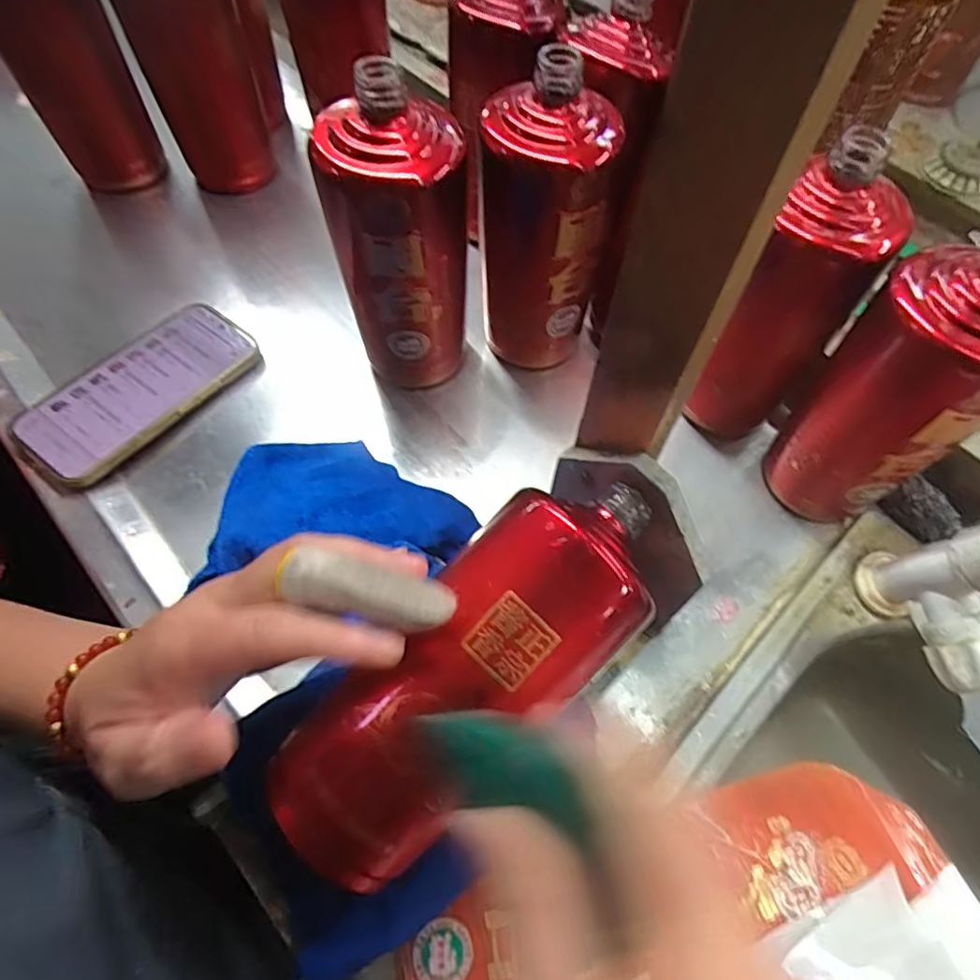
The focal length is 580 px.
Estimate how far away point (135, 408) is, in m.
0.40
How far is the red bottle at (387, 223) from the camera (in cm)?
37.6
